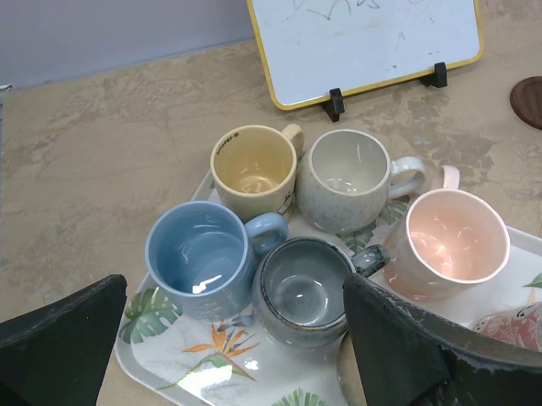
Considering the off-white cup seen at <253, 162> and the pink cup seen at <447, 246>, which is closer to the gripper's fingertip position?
The off-white cup.
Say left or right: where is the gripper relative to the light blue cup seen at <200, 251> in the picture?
Right.
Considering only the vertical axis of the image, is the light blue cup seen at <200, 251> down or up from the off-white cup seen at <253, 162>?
Down.
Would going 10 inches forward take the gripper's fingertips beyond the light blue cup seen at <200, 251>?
Yes.
